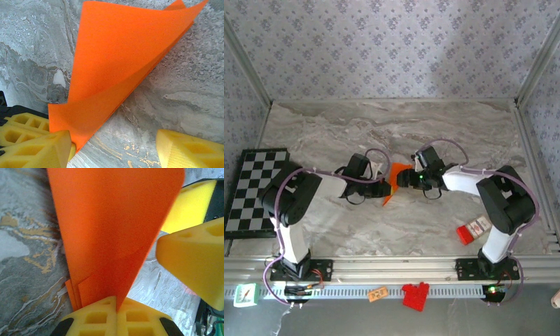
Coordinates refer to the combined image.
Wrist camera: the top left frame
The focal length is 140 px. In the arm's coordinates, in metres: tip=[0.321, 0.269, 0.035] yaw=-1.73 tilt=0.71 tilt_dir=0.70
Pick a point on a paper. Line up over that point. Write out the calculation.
Paper: pixel (115, 70)
Spot straight below the gripper: (126, 128)
Offset right in the picture ≈ -0.005 m
Offset up in the picture ≈ 0.047 m
Picture right, in the arm's axes = (cos(yaw), sin(yaw)) = (cos(-1.73), sin(-1.73)) = (-0.159, -0.987)
Picture up, in the arm's axes = (-sin(yaw), cos(yaw)) = (0.987, -0.159)
Move = offset right * picture right + offset up * picture up = -0.005 * (-0.159, -0.987) + 0.047 * (0.987, -0.159) = (0.047, -0.003) m
New position = tip + move = (0.321, 0.269) + (0.047, -0.003) = (0.368, 0.266) m
Distance to move = sqrt(0.047^2 + (-0.003)^2) = 0.047 m
Lined up to begin with (within 0.02 m)? 0.047 >= 0.02, so no
